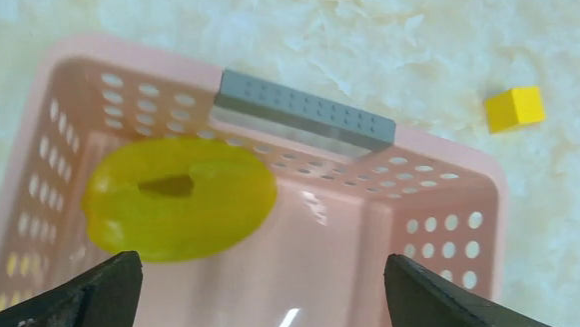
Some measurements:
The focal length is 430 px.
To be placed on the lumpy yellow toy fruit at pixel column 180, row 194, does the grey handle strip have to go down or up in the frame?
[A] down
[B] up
A
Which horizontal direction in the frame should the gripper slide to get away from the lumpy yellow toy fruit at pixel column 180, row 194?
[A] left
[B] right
B
